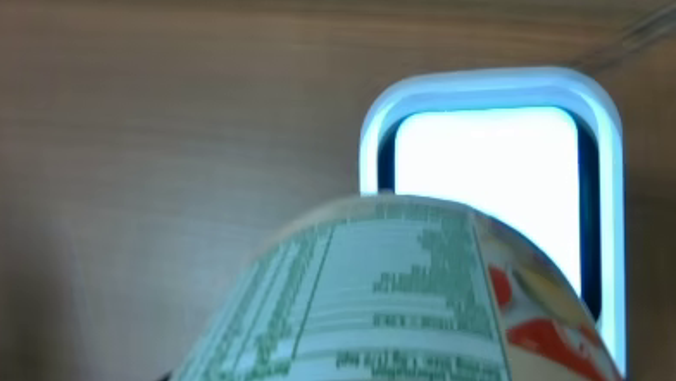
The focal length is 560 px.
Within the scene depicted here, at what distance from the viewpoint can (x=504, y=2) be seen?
278 mm

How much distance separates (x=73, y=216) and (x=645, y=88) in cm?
32.2

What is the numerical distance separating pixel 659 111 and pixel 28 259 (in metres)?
0.354

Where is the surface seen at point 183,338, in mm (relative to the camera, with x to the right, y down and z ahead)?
(-78, 76, 295)

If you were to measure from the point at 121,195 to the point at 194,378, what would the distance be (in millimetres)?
289

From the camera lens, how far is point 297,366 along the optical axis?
0.063 metres

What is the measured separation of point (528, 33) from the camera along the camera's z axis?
11.19 inches

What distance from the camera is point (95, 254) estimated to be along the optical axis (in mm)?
330

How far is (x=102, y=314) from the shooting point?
1.034ft

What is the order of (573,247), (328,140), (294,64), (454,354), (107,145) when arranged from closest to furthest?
(454,354) → (573,247) → (328,140) → (294,64) → (107,145)

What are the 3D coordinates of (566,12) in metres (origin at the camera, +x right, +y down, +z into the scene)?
(0.115, -0.089, 0.271)

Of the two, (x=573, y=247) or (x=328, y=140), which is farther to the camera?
(x=328, y=140)

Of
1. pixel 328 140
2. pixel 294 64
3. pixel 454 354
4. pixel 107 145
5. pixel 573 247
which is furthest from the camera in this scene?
pixel 107 145

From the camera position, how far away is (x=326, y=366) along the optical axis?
0.062 metres

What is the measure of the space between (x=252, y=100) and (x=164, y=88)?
0.063 m

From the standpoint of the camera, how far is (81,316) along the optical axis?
31.9cm

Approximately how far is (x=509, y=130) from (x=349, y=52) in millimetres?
155

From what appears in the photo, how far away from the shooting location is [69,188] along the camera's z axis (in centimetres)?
35.3

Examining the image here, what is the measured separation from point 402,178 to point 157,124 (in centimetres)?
20.2

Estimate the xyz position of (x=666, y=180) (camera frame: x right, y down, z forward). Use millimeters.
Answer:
(149, -5, 239)

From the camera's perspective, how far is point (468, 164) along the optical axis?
0.187 meters

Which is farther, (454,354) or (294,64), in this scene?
(294,64)

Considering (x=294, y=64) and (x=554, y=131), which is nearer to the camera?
(x=554, y=131)
